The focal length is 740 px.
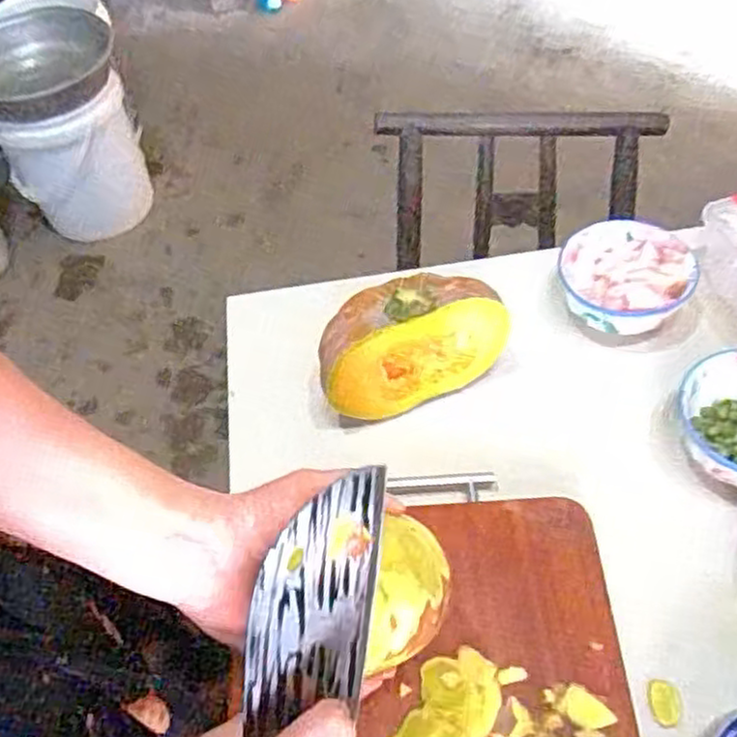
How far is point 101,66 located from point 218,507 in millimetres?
1604

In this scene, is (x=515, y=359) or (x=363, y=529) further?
(x=515, y=359)

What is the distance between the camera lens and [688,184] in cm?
187.3

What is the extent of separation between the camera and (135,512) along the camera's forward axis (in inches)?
14.35

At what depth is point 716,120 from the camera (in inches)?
73.12

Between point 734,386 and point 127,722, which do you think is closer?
point 127,722

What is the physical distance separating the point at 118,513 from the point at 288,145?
1751 millimetres

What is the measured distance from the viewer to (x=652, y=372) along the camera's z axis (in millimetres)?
659

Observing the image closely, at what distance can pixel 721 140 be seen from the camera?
6.032 ft

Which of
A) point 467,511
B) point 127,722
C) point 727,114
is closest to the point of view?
point 127,722

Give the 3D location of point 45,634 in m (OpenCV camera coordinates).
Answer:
(-0.163, 0.135, 0.370)

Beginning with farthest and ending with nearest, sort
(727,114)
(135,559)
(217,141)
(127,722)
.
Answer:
(217,141) → (727,114) → (127,722) → (135,559)

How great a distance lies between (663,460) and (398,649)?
1.134 feet

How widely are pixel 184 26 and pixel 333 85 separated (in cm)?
70.2

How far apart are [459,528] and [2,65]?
1.701 meters

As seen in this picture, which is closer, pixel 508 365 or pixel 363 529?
pixel 363 529

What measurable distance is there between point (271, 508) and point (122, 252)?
5.150ft

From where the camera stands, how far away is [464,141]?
1.011m

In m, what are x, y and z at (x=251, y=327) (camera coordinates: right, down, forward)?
(-0.113, -0.039, 0.724)

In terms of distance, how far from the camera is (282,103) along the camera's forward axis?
6.928 ft

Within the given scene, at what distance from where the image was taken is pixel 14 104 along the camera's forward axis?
163.6 centimetres

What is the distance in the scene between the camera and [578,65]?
6.746 ft

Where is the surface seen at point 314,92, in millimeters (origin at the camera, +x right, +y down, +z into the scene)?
(-149, -771, 2110)
